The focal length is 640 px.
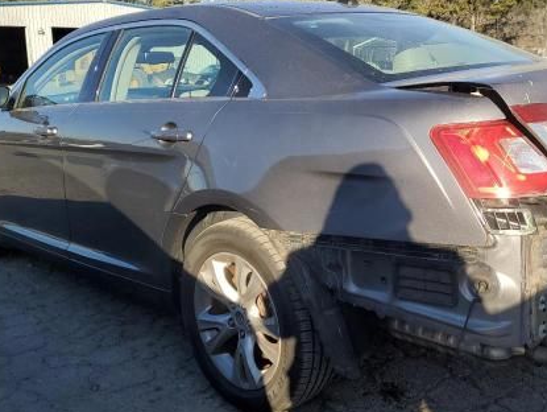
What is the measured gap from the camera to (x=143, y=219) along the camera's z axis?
3004mm

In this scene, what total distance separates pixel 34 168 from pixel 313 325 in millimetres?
2233

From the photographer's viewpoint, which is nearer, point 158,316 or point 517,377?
point 517,377

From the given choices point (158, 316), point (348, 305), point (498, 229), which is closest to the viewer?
point (498, 229)

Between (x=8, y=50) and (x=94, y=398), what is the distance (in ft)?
136

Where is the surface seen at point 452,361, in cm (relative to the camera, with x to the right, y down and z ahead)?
(85, 74, 302)

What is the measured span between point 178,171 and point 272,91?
1.82 ft

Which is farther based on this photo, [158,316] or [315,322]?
[158,316]

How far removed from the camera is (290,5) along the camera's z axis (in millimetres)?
3139

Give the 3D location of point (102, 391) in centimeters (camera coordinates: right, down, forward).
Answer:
(-76, 83, 296)

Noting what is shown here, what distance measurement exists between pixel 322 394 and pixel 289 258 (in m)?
0.77

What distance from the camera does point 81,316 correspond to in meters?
3.82

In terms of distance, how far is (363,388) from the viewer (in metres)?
2.81

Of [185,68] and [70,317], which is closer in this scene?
[185,68]

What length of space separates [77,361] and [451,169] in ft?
7.24

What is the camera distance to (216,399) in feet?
9.29

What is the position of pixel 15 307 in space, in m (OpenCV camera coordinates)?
(-1.55, 0.60, 4.01)

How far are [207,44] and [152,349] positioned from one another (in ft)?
5.11

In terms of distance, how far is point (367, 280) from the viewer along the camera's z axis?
2.14 metres

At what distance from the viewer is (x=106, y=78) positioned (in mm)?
3441

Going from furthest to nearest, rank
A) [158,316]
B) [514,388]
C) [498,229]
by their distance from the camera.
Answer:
1. [158,316]
2. [514,388]
3. [498,229]

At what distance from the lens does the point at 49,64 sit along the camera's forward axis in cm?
415

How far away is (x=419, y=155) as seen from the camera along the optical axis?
1939 mm
